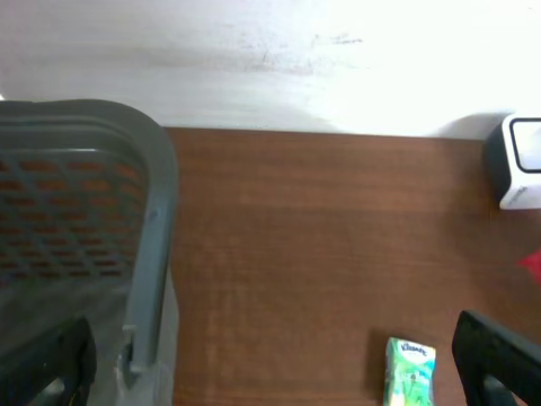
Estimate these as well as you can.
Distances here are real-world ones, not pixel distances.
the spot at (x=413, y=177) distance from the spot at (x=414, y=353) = 27.9 cm
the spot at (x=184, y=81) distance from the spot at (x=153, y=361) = 46.3 cm
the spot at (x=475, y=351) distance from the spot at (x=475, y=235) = 51.0 cm
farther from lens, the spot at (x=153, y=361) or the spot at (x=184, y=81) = The spot at (x=184, y=81)
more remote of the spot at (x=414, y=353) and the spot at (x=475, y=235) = The spot at (x=475, y=235)
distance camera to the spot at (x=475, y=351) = 8.4 cm
